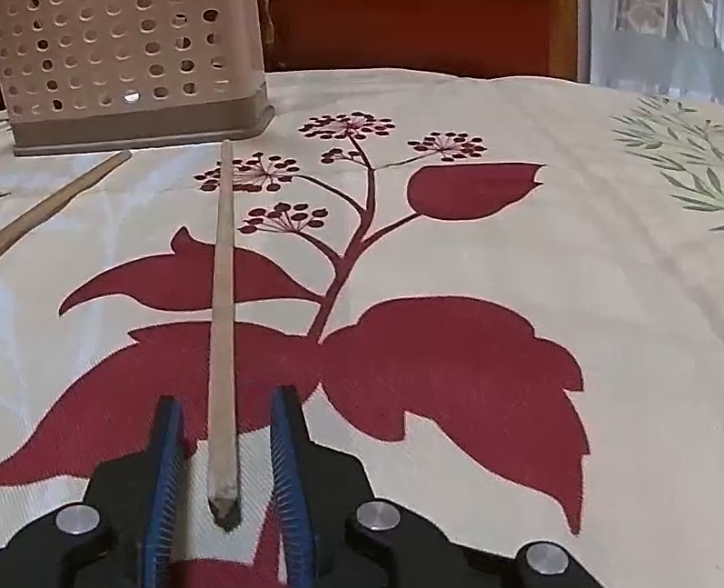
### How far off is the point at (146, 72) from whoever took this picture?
about 29.3 cm

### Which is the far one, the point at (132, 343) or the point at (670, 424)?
the point at (132, 343)

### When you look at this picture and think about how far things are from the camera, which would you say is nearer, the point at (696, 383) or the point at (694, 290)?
the point at (696, 383)

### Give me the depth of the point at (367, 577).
about 7.4 cm

